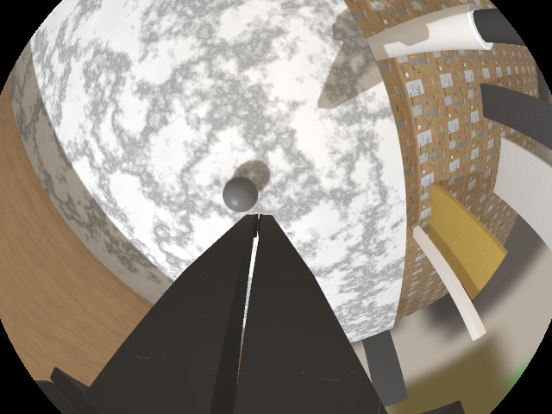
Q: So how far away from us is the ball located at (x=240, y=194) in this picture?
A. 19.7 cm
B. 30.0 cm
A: A
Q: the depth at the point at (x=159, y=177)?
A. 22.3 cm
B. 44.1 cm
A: A
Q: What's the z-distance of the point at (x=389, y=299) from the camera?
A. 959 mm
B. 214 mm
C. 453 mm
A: C
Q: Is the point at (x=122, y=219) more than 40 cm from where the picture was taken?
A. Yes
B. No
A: B
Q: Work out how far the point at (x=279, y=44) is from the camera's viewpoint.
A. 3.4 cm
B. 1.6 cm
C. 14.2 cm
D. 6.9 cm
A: C
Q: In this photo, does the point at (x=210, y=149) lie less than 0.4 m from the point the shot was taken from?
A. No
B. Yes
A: B
